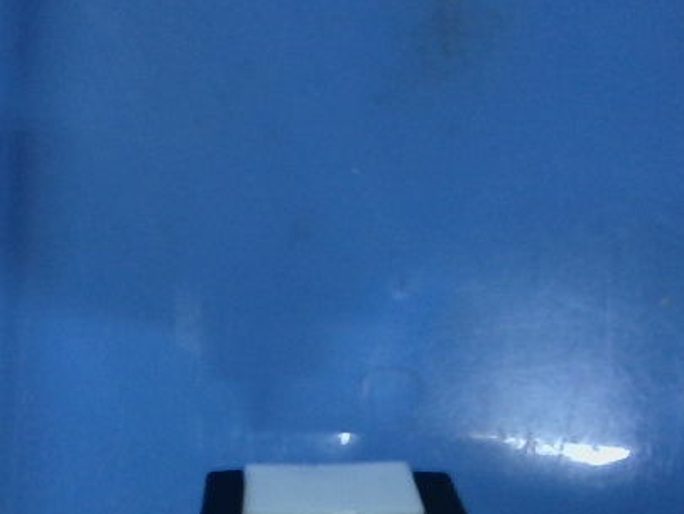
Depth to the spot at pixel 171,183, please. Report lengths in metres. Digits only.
0.192
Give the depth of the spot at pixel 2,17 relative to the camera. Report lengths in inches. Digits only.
7.2
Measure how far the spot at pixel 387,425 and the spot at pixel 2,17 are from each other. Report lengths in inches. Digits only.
5.5
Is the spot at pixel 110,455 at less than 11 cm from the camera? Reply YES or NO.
NO.
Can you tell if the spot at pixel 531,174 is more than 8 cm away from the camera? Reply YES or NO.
YES.
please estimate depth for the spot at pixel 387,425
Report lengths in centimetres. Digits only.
20.5
